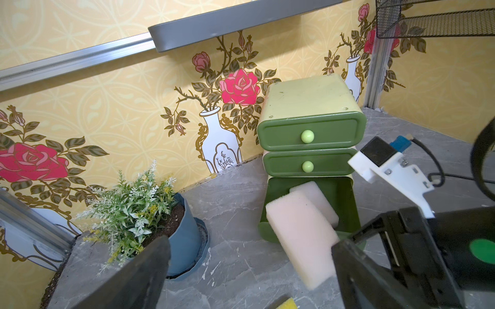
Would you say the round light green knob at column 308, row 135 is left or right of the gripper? Right, no doubt.
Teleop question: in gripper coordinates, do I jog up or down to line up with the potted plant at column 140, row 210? To aim directly at the potted plant at column 140, row 210, the end effector must shift, in its own frame, down.
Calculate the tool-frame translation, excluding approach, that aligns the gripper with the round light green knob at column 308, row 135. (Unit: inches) The gripper should go 4.1 in right and 1.2 in down.
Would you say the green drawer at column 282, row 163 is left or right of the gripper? Right, no doubt.
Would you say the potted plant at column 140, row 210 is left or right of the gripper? Left, no doubt.
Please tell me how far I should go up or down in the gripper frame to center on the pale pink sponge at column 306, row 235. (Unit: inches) The gripper's vertical error to the pale pink sponge at column 306, row 235, expressed in its own frame, is 4.5 in down.
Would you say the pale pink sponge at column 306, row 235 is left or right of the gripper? Right, no doubt.
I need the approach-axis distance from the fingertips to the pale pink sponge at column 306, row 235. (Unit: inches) 3.8 in forward.
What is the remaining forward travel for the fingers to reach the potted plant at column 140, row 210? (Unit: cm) 15.5 cm from the fingertips.
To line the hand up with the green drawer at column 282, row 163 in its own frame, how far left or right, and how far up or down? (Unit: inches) In gripper coordinates, pointing the fingers straight at the green drawer at column 282, row 163 calls for a shift of 2.8 in right and 3.9 in down.
